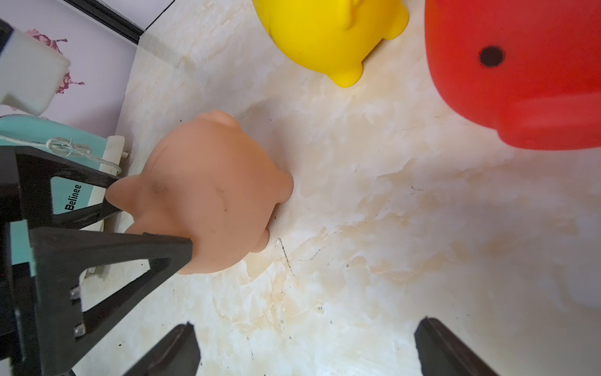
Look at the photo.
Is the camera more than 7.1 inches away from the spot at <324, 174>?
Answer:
Yes
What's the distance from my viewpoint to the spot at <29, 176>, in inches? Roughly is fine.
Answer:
Around 7 inches
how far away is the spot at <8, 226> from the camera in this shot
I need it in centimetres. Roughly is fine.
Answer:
Around 15 centimetres
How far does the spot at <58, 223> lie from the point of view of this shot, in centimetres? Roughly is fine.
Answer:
Around 20 centimetres
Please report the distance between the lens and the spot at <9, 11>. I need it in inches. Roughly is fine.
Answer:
Around 22 inches
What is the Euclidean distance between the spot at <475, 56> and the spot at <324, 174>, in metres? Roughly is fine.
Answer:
Around 0.14 metres
